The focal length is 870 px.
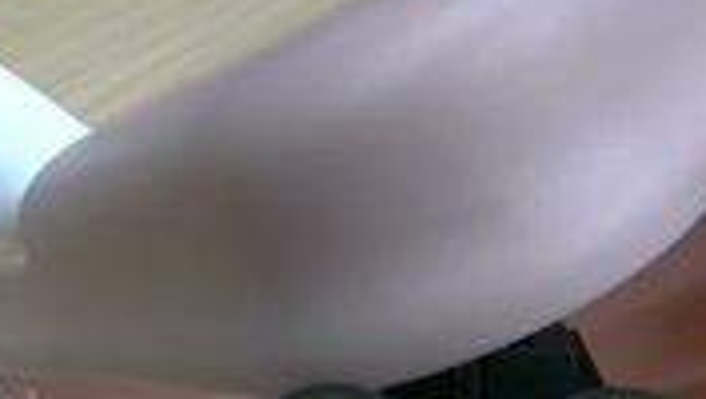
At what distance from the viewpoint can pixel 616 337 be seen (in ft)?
1.10

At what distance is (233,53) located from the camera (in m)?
0.46

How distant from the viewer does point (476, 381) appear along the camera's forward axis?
0.08 meters

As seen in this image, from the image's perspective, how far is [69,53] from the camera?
436mm

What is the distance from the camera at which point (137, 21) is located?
46.2 centimetres

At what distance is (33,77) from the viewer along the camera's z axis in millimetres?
420

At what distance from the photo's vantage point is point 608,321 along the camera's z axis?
13.19 inches
